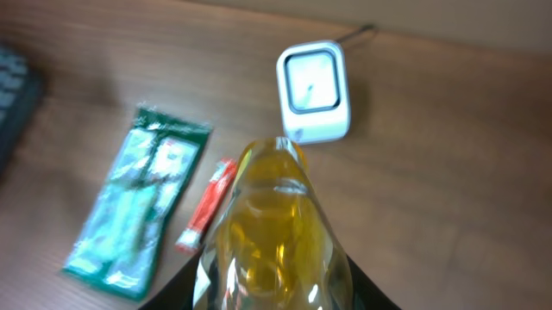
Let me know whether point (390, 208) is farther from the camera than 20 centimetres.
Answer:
yep
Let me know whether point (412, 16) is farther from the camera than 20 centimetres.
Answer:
yep
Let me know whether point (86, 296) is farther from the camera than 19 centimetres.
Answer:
yep
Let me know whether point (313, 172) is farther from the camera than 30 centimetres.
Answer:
yep
